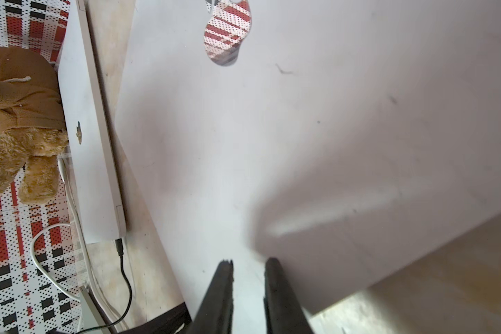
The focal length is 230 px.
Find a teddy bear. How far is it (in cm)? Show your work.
Position in the image: (17, 88)
Endpoints: (7, 187), (14, 46)
Size in pixels = √((14 − 7)² + (187 − 46)²) = 141 px
Actual size ≈ 27.1 cm
Distance = focal length × actual size ÷ size in pixels = 230 × 27.1 ÷ 141 = 44.2 cm
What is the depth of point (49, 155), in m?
0.490
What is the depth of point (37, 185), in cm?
48.8
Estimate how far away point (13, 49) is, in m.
0.481
